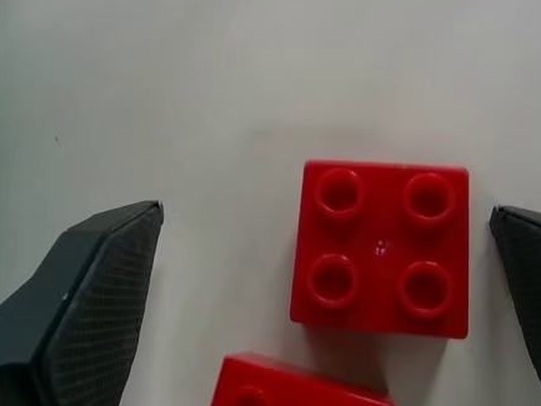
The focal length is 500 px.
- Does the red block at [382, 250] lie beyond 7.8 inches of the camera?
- Nope.
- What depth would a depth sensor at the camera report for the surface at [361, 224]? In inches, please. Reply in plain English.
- Its depth is about 3.7 inches.
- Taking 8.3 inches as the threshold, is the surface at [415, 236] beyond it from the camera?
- Nope.
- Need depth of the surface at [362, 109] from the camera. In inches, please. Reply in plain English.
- Looks like 4.6 inches.
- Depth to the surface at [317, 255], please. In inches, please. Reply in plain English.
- Approximately 3.7 inches.
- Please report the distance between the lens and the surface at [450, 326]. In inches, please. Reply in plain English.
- Depth: 3.4 inches.
